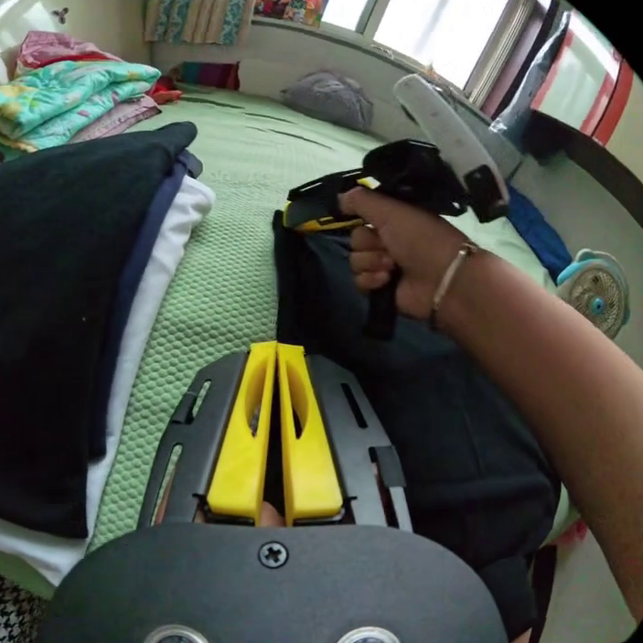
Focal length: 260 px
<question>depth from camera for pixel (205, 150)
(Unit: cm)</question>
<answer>45.4cm.</answer>
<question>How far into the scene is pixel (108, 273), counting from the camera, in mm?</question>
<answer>144mm.</answer>
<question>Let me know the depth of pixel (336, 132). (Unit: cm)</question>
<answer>94.8cm.</answer>
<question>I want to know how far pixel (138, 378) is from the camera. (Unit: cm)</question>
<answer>17.4cm.</answer>
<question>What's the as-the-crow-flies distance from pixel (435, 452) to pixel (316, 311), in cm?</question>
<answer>19.9cm.</answer>
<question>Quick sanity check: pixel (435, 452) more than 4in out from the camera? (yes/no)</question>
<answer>Yes.</answer>
